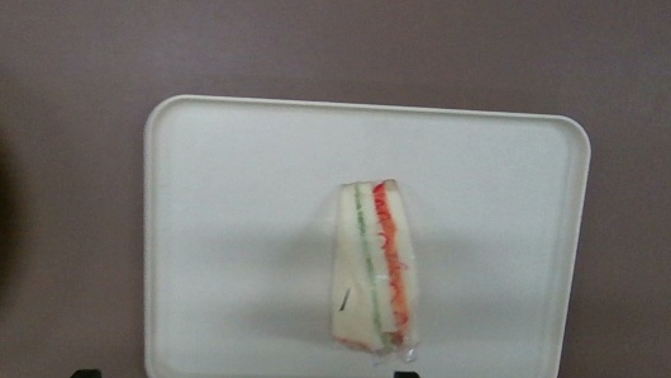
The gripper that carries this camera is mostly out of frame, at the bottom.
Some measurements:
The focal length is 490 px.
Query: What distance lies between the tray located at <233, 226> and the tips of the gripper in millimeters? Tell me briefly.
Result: Around 271 mm, I'd say.
